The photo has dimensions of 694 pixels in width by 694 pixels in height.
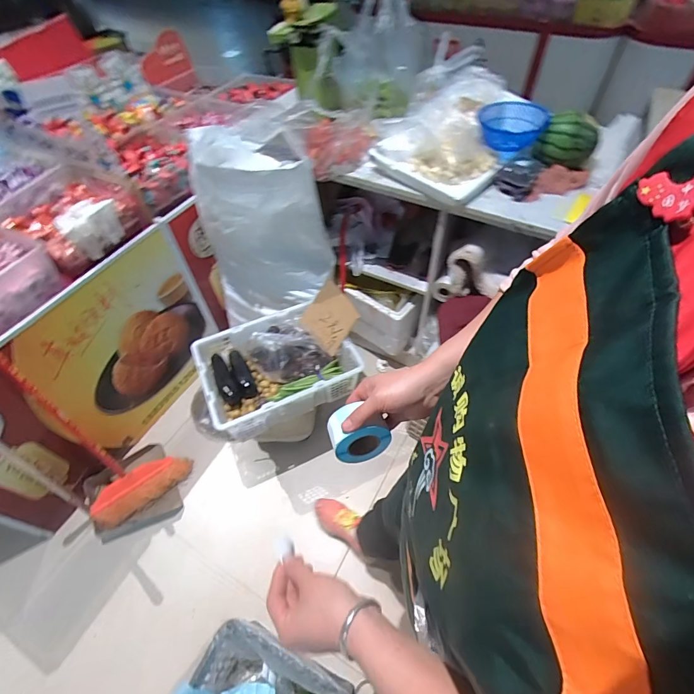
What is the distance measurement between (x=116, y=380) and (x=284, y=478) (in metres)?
0.65

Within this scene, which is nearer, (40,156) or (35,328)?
(35,328)

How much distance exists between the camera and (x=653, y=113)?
0.94 m

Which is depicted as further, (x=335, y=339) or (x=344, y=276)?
(x=344, y=276)

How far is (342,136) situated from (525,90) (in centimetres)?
180.6

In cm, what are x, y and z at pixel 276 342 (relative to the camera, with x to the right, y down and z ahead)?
(-21.8, -1.5, 116.6)

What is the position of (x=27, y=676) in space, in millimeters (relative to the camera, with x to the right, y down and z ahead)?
(-849, 874, 1009)

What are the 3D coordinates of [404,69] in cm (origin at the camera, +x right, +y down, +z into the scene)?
(17.3, -83.2, 113.6)

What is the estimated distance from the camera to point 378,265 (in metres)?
1.33

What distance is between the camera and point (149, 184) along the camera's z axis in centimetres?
110.8

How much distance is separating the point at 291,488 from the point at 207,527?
0.963ft

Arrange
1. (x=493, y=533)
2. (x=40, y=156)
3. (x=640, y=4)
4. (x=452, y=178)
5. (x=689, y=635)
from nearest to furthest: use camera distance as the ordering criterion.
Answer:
1. (x=689, y=635)
2. (x=493, y=533)
3. (x=452, y=178)
4. (x=40, y=156)
5. (x=640, y=4)

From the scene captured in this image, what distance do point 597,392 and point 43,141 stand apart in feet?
4.86

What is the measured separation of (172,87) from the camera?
1462 mm

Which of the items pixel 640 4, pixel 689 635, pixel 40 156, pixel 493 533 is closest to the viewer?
pixel 689 635

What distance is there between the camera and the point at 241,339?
1.25m

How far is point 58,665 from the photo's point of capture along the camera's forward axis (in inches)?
40.23

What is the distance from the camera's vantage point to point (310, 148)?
1.03m

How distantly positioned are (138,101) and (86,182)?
0.46m

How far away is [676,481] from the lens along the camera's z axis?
0.14 m

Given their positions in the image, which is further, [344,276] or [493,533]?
[344,276]

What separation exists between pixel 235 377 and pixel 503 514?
1.14 meters

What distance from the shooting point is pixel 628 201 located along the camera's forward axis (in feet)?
0.69
